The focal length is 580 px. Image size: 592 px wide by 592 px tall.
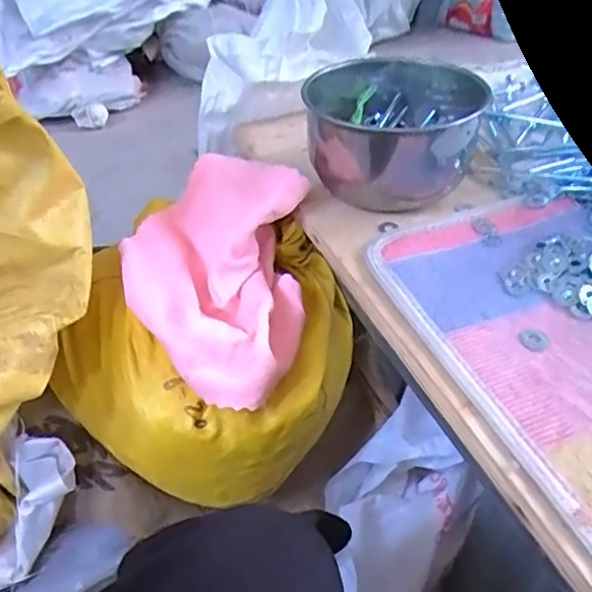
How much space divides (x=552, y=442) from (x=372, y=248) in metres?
0.218

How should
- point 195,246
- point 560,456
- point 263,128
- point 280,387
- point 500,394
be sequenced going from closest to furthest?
point 560,456 < point 500,394 < point 280,387 < point 195,246 < point 263,128

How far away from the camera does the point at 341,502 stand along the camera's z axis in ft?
2.016

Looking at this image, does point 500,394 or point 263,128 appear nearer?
point 500,394

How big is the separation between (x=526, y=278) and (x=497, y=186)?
0.154m

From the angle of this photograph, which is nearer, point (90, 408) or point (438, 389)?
point (438, 389)

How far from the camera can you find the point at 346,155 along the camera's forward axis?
1.785 ft

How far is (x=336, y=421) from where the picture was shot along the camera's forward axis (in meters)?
0.632

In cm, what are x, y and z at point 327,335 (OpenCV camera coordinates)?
(2.9, 3.7, 54.4)

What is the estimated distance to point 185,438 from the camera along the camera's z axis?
478 mm

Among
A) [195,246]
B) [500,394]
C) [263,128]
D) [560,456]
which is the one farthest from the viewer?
[263,128]

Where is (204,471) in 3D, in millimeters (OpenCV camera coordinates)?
(-79, 153, 502)

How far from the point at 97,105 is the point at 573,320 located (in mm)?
2516

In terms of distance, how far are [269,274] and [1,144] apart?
0.257 metres

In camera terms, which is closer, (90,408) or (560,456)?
(560,456)

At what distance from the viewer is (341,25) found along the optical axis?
79.6cm

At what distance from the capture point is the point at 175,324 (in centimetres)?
51.1

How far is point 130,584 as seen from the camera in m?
0.315

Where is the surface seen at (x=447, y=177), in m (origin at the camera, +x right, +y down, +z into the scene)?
(0.142, -0.112, 0.544)

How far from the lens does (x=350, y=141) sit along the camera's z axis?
1.731 feet

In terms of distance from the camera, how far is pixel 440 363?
1.308 feet

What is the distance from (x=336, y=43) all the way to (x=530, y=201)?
39.7cm

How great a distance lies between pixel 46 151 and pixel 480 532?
0.522m
